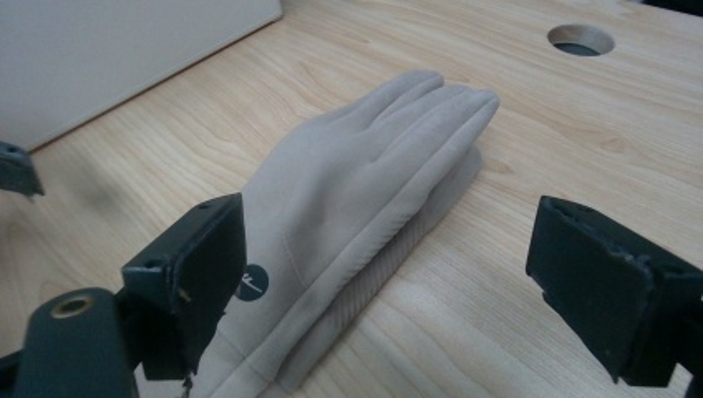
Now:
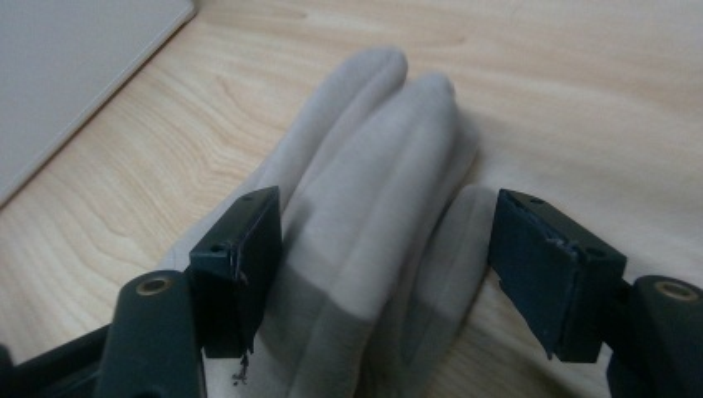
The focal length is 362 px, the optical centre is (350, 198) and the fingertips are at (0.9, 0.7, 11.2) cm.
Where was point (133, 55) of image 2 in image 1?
[234, 32]
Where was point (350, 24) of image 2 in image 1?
[399, 54]
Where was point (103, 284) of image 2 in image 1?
[213, 166]
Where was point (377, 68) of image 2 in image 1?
[421, 80]
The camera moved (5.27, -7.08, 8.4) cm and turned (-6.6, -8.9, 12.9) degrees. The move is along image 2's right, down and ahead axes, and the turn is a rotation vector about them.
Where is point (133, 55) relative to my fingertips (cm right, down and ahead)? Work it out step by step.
In image 1: (234, 32)
Lens distortion: small
Corrected for the turn = (234, 32) rotated by (6.6, 8.9, -12.9) degrees = (250, 13)
Shift in x = 250 - 133 = 117 px
Pixels from centre = 250 - 350 = -100 px
Depth = (focal length * move right - pixels from centre * move ahead) / shift = (362 * 5.27 - (-100) * 8.4) / 117 = (1907.74 - (-840)) / 117 = 2747.74 / 117 = 23.5 cm
Right of the camera: about -14.3 cm
Down from the camera: about -9.4 cm
Offset = (right, down, depth) - fingertips = (-14.3, -9.4, 23.5) - (0.9, 0.7, 11.2) = (-15.2, -10.1, 12.3) cm
Between the fingers? no
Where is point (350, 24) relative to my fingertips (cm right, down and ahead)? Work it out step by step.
In image 1: (399, 54)
Lens distortion: small
Corrected for the turn = (399, 54) rotated by (6.6, 8.9, -12.9) degrees = (420, -16)
Shift in x = 420 - 350 = 70 px
Pixels from centre = 420 - 350 = 70 px
Depth = (focal length * move right - pixels from centre * move ahead) / shift = (362 * 5.27 - 70 * 8.4) / 70 = (1907.74 - 588) / 70 = 1319.74 / 70 = 18.9 cm
Right of the camera = (x - centre x) * depth / focal length = (350 - 350) * 18.9 / 362 = 0.0 cm
Down from the camera = (y - centre y) * depth / focal length = (24 - 198) * 18.9 / 362 = -9.1 cm
Offset = (right, down, depth) - fingertips = (0.0, -9.1, 18.9) - (0.9, 0.7, 11.2) = (-0.9, -9.8, 7.7) cm
Between the fingers? no
